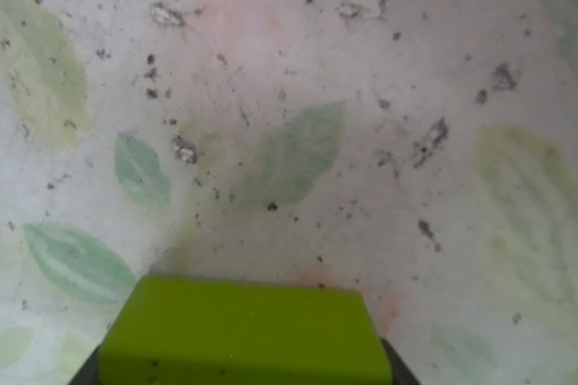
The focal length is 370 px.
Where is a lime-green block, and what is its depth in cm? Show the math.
Pixel: (193, 373)
Opposite edges: (99, 369), (390, 369)
Size in the image = 390 - 99 = 291 px
Physical size ≈ 5.9 cm
Depth = focal length · physical size / size in the image = 370 · 5.9 / 291 = 7.5 cm
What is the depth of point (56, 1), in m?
0.10
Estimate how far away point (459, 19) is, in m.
0.09
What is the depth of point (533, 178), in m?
0.09
